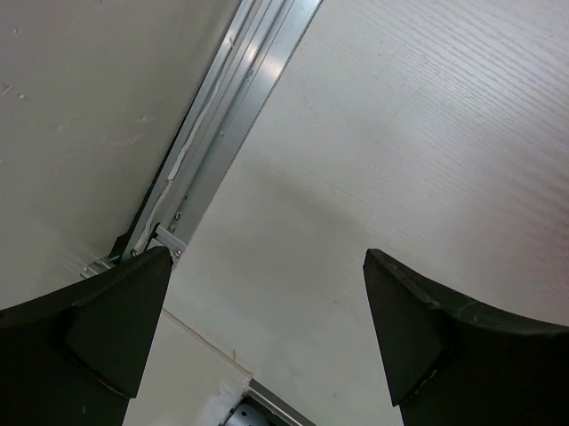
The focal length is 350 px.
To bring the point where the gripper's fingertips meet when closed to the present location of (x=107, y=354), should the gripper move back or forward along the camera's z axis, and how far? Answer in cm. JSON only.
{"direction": "back", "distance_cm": 5.2}

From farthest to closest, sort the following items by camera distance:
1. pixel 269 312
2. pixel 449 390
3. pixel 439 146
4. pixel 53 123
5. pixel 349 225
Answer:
pixel 269 312, pixel 349 225, pixel 439 146, pixel 53 123, pixel 449 390

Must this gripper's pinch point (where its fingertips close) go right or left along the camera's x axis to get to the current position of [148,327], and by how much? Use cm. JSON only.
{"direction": "left", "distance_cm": 4.2}

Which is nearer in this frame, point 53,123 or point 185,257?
point 53,123

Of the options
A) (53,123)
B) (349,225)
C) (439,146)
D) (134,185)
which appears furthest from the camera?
(134,185)

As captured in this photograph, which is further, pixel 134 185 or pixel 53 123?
pixel 134 185

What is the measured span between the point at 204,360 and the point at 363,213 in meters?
0.24

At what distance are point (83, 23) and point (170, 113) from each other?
0.489 ft

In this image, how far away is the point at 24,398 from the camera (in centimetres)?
6.8

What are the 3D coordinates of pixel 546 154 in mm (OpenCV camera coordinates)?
(203, -46, 260)

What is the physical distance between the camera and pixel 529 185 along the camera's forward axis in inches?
10.54

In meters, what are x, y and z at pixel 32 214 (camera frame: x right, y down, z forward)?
(-0.194, -0.002, 0.274)

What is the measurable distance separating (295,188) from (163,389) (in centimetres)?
29.4

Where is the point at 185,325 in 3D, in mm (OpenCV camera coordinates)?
(-103, 122, 389)

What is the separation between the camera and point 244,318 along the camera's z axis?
36.9 cm

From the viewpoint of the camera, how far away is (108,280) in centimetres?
10.3

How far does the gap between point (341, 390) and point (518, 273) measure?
0.20 m

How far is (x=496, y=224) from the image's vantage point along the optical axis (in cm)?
28.0

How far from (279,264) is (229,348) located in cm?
11.9

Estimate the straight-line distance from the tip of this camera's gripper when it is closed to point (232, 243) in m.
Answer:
0.21

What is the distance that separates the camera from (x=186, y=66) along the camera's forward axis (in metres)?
0.33

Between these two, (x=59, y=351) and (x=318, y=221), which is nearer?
(x=59, y=351)

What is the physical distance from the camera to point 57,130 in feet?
0.80

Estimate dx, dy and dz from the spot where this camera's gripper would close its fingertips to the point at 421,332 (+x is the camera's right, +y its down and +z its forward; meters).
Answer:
(0.043, 0.013, -0.060)

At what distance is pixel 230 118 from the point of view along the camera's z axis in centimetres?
34.0

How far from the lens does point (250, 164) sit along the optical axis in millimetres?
330

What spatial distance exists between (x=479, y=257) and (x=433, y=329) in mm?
245
